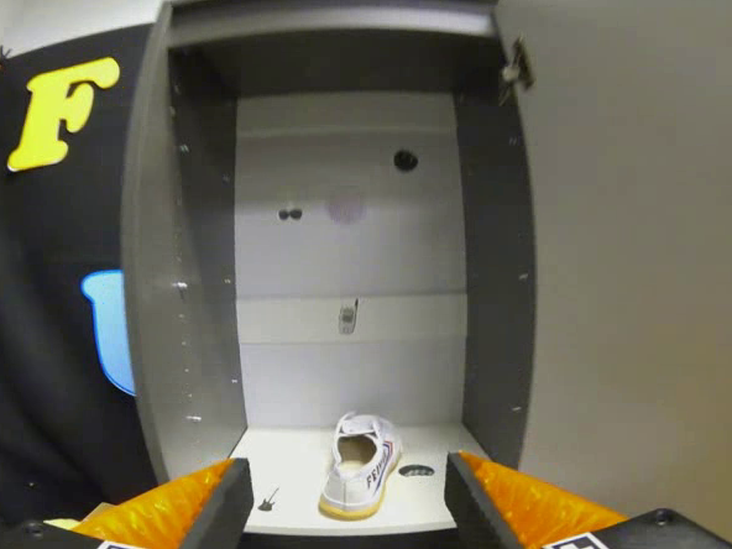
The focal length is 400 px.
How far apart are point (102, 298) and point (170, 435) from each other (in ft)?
1.577

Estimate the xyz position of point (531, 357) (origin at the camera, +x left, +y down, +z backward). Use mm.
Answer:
(-159, 90, -359)

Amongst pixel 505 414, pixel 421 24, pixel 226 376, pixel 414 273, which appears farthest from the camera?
pixel 414 273

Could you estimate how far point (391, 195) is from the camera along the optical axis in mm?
597

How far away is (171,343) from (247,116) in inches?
16.64

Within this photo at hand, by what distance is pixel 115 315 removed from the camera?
658 millimetres

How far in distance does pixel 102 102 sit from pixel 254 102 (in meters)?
0.422

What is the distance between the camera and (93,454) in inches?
24.90

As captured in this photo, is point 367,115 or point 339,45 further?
point 367,115

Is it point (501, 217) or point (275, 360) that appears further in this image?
point (275, 360)

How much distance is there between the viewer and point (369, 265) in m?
0.599

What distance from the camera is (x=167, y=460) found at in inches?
11.92

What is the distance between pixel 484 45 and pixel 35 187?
87.4 cm

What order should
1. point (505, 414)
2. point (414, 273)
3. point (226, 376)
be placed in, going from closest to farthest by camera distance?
point (505, 414) < point (226, 376) < point (414, 273)

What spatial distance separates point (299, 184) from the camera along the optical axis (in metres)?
0.589

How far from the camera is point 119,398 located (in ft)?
2.152

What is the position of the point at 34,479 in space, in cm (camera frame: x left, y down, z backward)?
(79.0, 55.2, -59.1)

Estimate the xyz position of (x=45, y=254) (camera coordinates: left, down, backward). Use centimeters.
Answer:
(65.0, -5.7, -63.6)

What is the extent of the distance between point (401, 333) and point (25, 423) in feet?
2.788

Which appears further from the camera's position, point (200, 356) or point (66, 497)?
point (66, 497)

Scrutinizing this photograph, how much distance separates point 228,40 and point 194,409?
1.465 feet

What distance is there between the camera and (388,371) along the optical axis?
60.0cm

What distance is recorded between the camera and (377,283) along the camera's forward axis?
1.968ft
